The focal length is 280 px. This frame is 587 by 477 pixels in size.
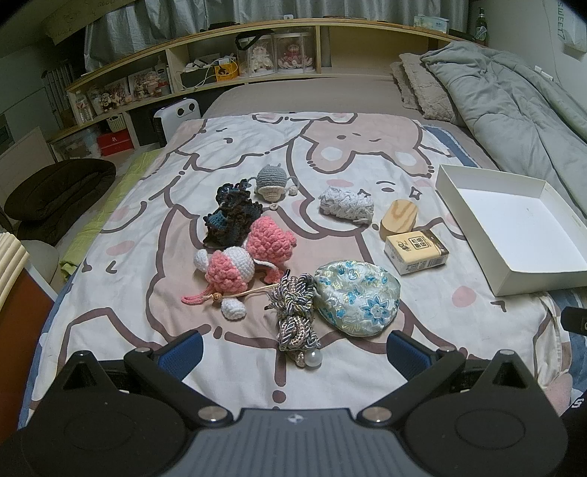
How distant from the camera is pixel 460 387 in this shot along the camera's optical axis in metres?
0.08

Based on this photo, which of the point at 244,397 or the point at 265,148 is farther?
the point at 265,148

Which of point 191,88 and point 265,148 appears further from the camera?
point 191,88

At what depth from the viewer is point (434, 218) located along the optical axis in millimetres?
408

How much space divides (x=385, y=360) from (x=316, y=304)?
0.309 feet

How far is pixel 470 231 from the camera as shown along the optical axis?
35.6 centimetres

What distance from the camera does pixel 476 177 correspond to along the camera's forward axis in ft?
1.50

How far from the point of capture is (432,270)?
0.34 metres

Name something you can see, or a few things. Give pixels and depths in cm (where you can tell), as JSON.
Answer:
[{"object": "crochet toys", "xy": [240, 256], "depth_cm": 30.7}, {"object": "floral pouch", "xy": [357, 303], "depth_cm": 27.0}, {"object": "braided cord", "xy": [295, 313]}, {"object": "bed", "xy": [120, 227], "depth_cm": 40.7}]

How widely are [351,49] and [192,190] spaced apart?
1298 mm

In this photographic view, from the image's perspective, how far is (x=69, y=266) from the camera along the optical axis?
0.55m

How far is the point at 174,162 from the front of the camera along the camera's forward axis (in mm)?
584

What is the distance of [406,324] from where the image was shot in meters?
0.28

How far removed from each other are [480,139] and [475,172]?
34.6 centimetres

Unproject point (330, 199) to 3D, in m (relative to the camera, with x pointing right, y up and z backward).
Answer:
(0.055, 0.058, -0.408)

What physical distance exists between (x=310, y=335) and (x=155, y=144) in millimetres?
1495

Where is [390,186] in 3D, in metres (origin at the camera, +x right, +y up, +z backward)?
(0.180, 0.100, -0.492)

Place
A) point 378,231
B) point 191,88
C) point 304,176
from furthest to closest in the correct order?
point 191,88
point 304,176
point 378,231
